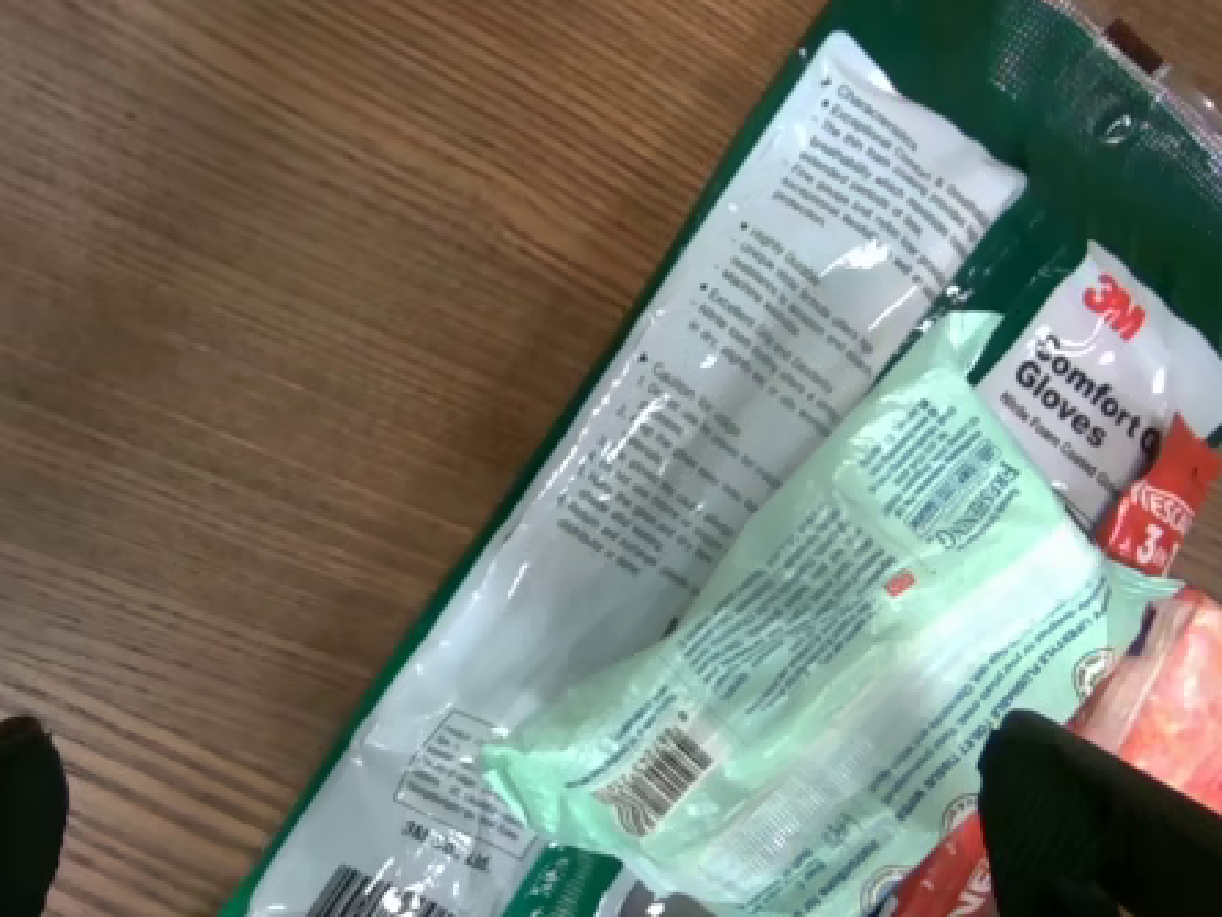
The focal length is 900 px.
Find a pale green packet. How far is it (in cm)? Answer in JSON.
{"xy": [753, 761], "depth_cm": 16.3}
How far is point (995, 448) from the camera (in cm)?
16.4
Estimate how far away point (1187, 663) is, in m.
0.192
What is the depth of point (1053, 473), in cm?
19.5
